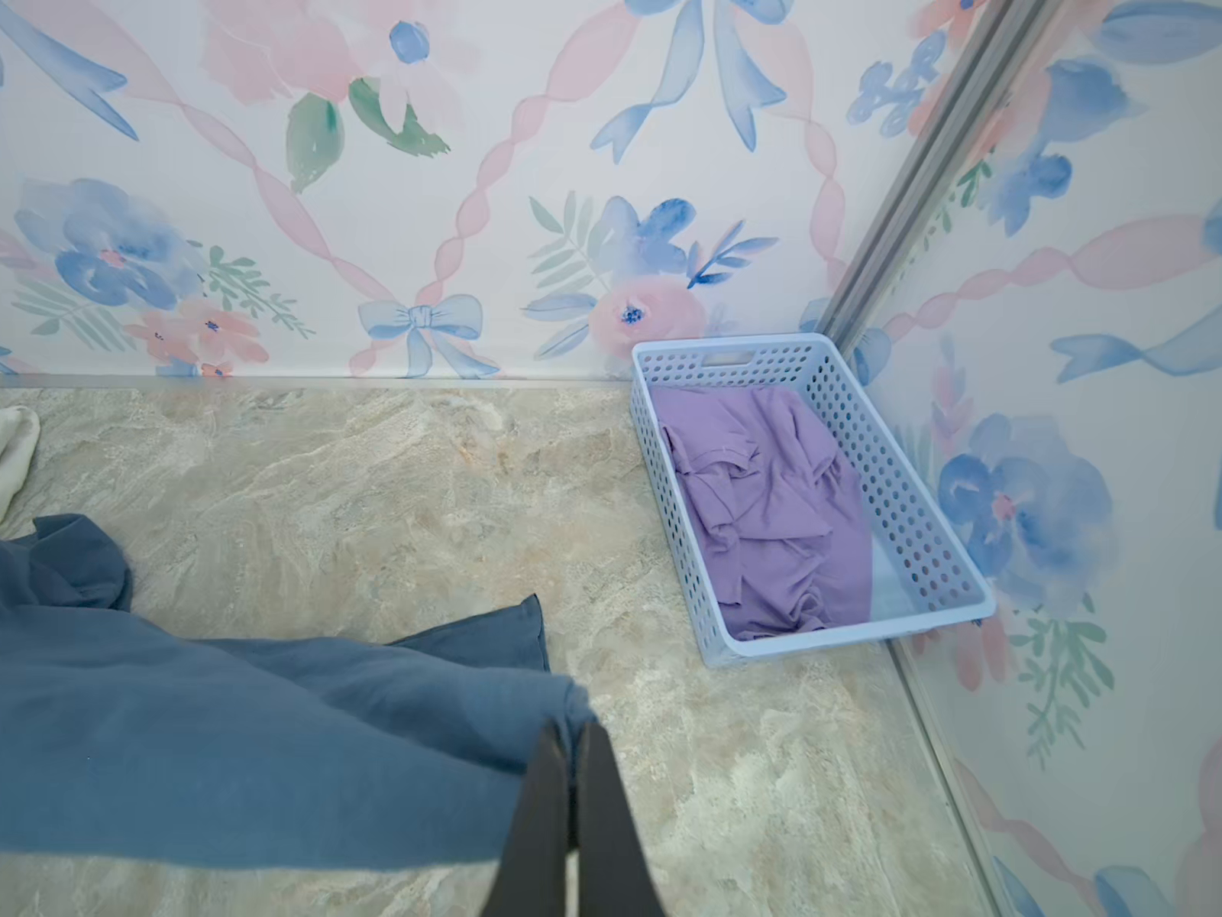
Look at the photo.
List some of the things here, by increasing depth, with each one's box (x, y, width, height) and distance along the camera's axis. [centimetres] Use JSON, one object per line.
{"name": "light blue plastic basket", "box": [631, 334, 364, 333], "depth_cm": 50.8}
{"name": "purple cloth", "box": [651, 387, 221, 253], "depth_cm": 55.9}

